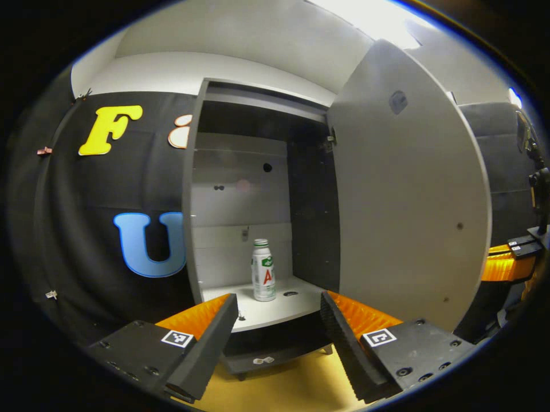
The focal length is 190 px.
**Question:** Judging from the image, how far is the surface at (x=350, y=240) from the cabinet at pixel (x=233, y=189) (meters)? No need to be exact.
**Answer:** about 0.42 meters

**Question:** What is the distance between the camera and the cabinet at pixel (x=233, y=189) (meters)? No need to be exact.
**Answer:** about 0.62 meters

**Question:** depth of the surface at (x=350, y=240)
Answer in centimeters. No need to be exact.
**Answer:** about 41 centimeters

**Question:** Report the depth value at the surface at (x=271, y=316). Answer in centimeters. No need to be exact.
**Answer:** about 38 centimeters

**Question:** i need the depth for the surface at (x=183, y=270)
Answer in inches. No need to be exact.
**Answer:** about 26 inches

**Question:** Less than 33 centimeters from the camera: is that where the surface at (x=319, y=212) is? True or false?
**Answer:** false

